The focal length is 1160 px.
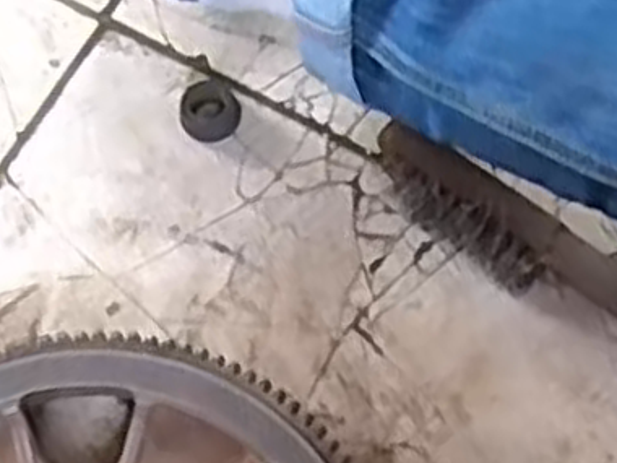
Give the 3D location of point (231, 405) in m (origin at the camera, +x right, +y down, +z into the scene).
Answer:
(-0.038, 0.086, 0.579)

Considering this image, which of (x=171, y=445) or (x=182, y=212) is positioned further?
(x=182, y=212)

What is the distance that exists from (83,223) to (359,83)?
7.27 inches

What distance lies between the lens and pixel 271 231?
2.168 feet

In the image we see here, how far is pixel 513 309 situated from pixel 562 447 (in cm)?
7.8

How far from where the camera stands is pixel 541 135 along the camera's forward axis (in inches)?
20.10

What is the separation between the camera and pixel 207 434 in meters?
0.58

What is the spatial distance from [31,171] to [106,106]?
5.8 centimetres

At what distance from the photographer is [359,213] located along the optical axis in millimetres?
661

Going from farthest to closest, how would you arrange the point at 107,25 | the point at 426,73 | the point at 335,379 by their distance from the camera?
the point at 107,25 > the point at 335,379 > the point at 426,73

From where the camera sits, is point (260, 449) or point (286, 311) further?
point (286, 311)

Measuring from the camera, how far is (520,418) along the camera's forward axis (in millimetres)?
620

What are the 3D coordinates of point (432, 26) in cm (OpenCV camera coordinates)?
(5.8, -9.6, 54.4)

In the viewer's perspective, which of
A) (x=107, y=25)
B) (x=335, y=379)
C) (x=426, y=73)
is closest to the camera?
(x=426, y=73)

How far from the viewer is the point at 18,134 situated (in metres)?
0.69

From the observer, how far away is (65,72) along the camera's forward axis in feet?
2.29

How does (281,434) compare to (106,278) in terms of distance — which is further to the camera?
(106,278)

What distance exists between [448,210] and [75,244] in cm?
21.2

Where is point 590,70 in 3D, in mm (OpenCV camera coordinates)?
(121, -69, 496)

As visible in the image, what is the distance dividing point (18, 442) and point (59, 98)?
0.699 ft

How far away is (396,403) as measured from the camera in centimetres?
62.5

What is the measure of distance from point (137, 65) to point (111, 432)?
8.59 inches

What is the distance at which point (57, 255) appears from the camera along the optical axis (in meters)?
0.66
